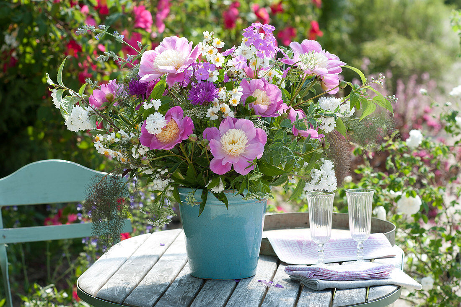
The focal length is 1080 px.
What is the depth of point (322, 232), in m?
2.304
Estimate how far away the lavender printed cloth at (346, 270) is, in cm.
227.0
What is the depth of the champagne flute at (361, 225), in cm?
233.8
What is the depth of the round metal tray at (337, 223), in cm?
268.3
